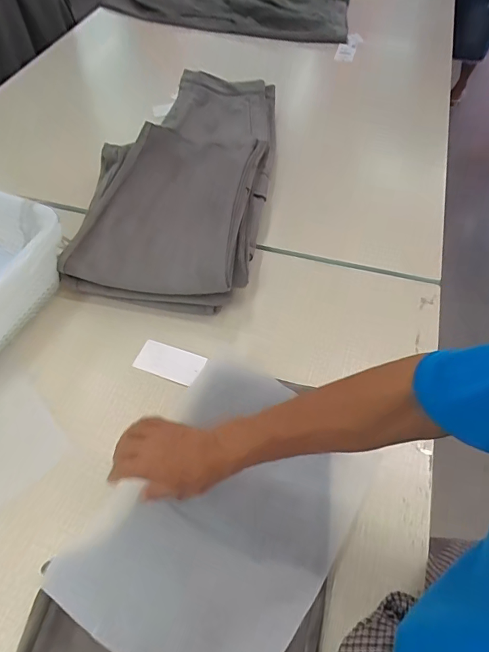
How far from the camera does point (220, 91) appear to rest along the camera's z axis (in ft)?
2.998

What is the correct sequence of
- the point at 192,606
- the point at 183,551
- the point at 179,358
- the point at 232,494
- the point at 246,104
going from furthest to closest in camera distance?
the point at 246,104, the point at 179,358, the point at 232,494, the point at 183,551, the point at 192,606

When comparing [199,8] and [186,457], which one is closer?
[186,457]

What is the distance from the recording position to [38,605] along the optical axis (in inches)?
18.10

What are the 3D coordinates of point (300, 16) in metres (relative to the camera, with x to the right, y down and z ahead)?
(0.148, -0.816, 1.097)

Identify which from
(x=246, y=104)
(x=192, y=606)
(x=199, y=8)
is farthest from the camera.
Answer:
(x=199, y=8)

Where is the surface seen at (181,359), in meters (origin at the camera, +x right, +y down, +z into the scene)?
(-0.101, 0.053, 0.661)

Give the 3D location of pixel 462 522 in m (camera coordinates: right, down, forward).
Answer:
(0.462, 0.417, 0.883)

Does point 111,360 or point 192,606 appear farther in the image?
point 111,360

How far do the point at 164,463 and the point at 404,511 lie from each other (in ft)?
1.026

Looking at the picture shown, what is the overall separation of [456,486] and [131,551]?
0.721 m

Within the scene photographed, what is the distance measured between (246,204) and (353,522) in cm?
52.0

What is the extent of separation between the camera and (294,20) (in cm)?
110.9

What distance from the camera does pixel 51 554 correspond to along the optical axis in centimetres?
50.7

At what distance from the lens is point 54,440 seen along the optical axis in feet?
1.969

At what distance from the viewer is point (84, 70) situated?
136.2cm

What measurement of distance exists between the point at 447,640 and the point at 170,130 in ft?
2.892

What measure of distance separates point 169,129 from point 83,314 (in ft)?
1.390

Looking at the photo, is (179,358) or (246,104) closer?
(179,358)

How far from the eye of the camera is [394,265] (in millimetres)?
2291

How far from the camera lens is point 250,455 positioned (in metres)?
0.431

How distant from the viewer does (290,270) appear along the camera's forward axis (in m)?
0.787

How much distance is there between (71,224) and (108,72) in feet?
2.815
